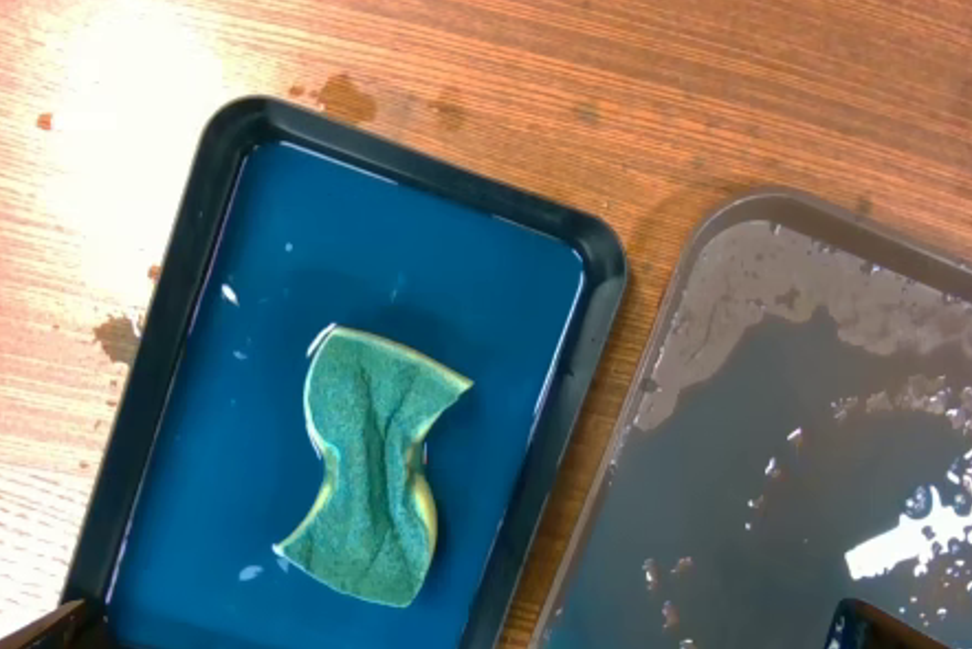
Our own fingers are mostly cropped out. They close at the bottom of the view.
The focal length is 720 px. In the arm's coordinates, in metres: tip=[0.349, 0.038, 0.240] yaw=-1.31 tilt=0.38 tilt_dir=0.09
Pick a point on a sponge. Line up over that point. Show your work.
Sponge: at (377, 392)
Going straight down, the gripper lands at: (434, 420)
Gap right in the picture ≈ -0.026 m
Gap up in the picture ≈ 0.013 m
Picture right, in the arm's axes = (cos(yaw), sin(yaw)) = (cos(-1.31), sin(-1.31)) = (0.258, -0.966)
Picture up, in the arm's axes = (-sin(yaw), cos(yaw)) = (0.966, 0.258)
Move = gap right × picture right + gap up × picture up = -0.026 × (0.258, -0.966) + 0.013 × (0.966, 0.258) = (0.006, 0.028) m
Goal = tip + move = (0.349, 0.038) + (0.006, 0.028) = (0.355, 0.066) m
Length of the move = √(0.006² + 0.028²) = 0.029 m
Already lined up (within 0.02 m)? 0.029 ≥ 0.02, so no
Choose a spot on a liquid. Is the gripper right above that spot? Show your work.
Liquid: at (352, 251)
Going straight down, the gripper lands at: (434, 420)
Gap right in the picture ≈ -0.039 m
Gap up in the picture ≈ 0.077 m
Picture right, in the arm's axes = (cos(yaw), sin(yaw)) = (cos(-1.31), sin(-1.31)) = (0.258, -0.966)
Picture up, in the arm's axes = (-sin(yaw), cos(yaw)) = (0.966, 0.258)
Move = gap right × picture right + gap up × picture up = -0.039 × (0.258, -0.966) + 0.077 × (0.966, 0.258) = (0.064, 0.058) m
Goal = tip + move = (0.349, 0.038) + (0.064, 0.058) = (0.413, 0.096) m
Length of the move = √(0.064² + 0.058²) = 0.086 m
Lined up (within 0.02 m)? 0.086 ≥ 0.02, so no
